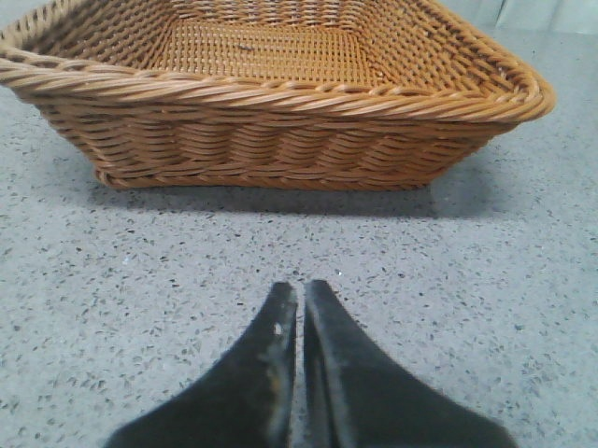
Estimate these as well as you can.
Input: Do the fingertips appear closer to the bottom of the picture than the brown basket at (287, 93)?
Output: yes
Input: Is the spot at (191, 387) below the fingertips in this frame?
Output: yes
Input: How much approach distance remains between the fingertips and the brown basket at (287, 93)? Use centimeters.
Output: 7.8cm
